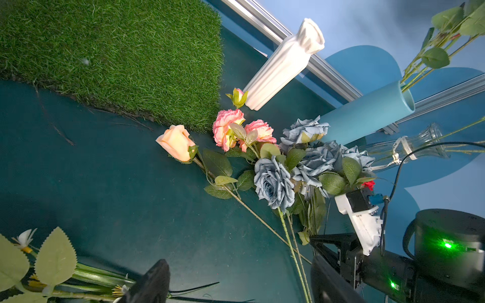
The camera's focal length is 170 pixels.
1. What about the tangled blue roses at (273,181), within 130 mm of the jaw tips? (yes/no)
No.
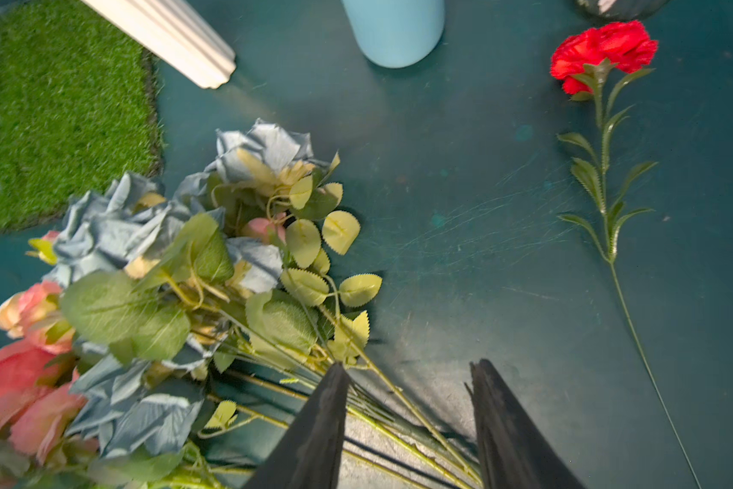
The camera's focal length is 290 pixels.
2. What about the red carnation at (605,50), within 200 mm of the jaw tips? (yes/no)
No.
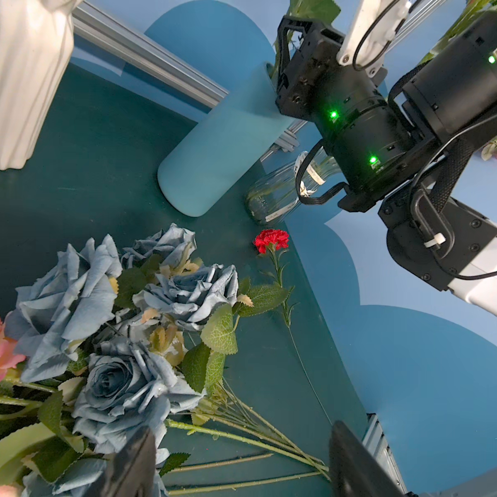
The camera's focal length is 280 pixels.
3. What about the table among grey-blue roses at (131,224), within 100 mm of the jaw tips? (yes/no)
No.
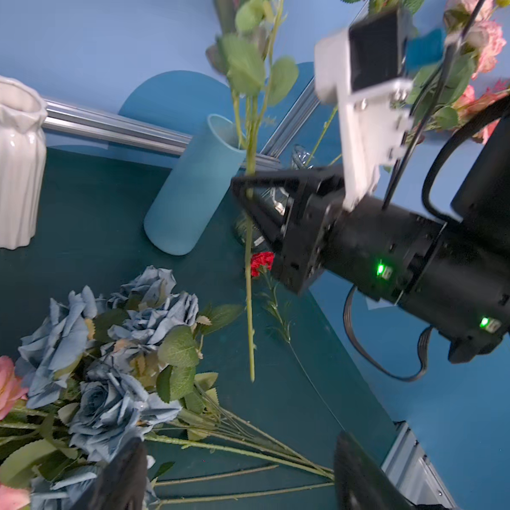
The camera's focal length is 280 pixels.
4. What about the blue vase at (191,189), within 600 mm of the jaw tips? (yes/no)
Yes.
